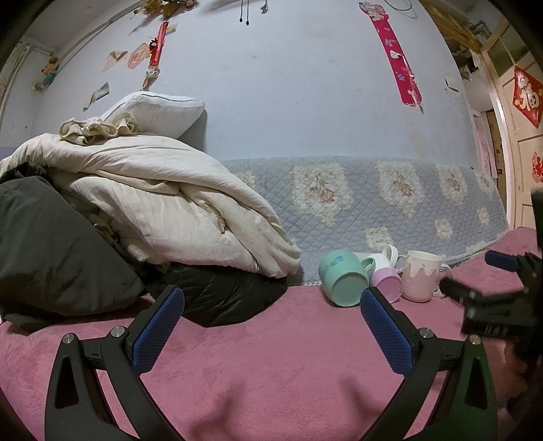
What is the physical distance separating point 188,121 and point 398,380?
83.5 centimetres

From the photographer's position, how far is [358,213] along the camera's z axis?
60.6 cm

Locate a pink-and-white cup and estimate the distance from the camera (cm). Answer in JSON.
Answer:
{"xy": [385, 276], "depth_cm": 33.7}

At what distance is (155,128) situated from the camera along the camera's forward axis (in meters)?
0.460

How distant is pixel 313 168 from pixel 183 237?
483 millimetres

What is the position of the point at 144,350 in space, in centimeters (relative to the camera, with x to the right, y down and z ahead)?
(-5.0, 4.9, 6.0)

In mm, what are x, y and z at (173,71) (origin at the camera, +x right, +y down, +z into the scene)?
(-450, -724, 691)

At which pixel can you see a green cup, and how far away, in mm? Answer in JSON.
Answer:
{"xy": [344, 276], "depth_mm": 333}

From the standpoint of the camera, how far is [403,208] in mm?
591

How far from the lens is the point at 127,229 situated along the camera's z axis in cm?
29.6

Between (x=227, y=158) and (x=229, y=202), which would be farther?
(x=227, y=158)

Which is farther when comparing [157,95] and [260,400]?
[157,95]

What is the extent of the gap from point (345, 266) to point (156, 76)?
1.098m

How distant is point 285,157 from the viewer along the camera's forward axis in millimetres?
663

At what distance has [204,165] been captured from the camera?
1.262ft

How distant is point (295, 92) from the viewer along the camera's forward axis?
2.231ft

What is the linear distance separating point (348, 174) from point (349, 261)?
37.0 centimetres

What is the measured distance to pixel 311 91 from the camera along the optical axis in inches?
26.54

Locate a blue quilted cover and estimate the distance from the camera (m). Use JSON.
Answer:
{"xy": [372, 200], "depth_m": 0.606}

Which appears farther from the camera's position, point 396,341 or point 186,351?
point 186,351

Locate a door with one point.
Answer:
[523, 136]

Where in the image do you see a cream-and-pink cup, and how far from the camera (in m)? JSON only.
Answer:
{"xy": [420, 276], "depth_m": 0.318}
